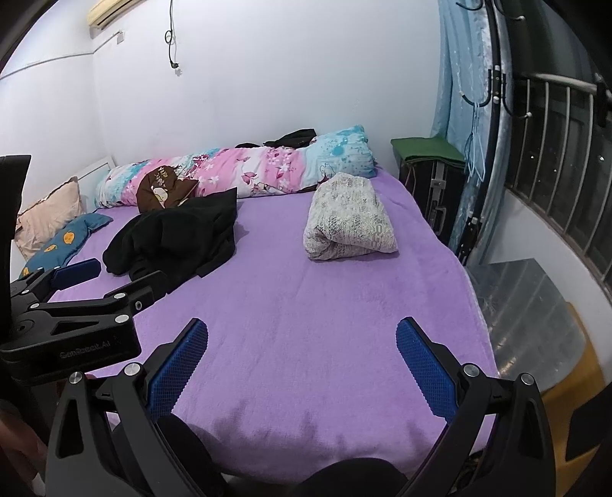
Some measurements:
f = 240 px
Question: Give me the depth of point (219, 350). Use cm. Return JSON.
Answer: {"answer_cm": 43.3}

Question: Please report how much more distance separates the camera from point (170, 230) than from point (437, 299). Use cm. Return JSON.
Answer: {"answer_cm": 21.1}

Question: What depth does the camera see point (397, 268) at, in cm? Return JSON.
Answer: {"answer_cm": 53.4}

